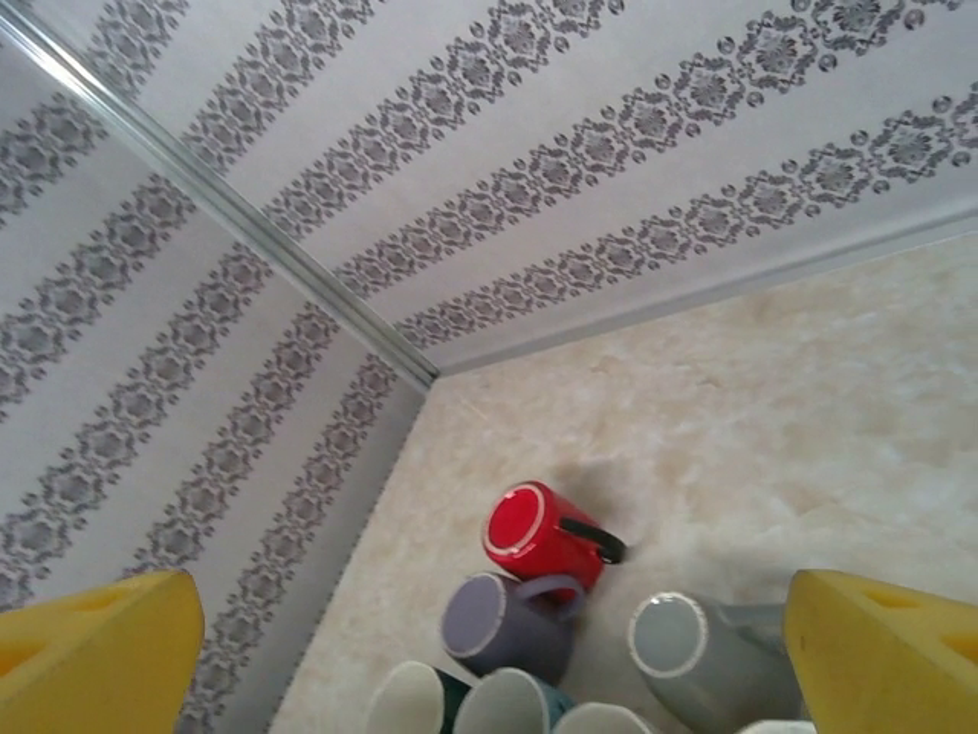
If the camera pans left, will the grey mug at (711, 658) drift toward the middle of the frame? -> no
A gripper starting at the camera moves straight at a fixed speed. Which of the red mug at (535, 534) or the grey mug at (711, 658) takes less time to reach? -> the grey mug
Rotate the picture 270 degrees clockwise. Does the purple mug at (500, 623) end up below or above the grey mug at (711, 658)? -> below
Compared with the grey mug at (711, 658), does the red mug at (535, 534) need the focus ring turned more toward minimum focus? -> no
